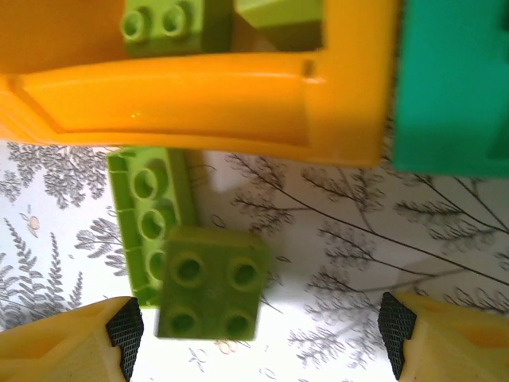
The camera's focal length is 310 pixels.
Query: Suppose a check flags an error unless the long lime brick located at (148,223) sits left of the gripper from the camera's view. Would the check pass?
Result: yes
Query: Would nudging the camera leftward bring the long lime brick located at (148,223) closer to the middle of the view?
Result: yes
